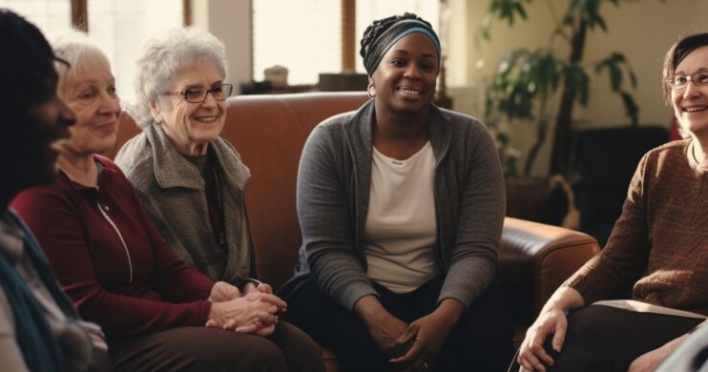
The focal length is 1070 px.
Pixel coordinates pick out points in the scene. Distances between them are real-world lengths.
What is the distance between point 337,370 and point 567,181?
3449 mm

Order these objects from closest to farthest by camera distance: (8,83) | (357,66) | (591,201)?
(8,83)
(591,201)
(357,66)

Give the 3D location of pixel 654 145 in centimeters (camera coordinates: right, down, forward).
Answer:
(144, -19, 507)

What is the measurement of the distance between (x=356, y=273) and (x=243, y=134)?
0.63 m

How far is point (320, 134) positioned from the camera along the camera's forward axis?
2.78 meters

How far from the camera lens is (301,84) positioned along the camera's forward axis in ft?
18.3

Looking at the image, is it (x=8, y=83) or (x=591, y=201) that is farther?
(x=591, y=201)

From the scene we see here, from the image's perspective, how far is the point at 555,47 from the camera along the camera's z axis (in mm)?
6225

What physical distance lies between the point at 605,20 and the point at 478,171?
12.2 feet

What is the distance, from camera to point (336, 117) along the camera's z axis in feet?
9.34

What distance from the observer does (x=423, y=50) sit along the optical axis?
2.75 m

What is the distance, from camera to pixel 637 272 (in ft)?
7.95

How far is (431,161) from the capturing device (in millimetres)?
2764

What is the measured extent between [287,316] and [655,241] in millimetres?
949

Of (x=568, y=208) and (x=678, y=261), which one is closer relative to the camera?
(x=678, y=261)

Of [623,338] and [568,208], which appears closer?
[623,338]

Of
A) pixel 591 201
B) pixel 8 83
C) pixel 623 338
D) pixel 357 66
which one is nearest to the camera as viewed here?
pixel 8 83

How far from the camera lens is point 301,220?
9.05 feet

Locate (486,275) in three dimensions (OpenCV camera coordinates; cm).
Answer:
(33, 22, 264)

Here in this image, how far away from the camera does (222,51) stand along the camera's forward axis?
105 inches

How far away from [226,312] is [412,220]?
612 mm

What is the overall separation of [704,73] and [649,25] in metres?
3.90

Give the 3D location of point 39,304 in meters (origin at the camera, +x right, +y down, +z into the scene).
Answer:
(-0.40, 0.15, 1.36)
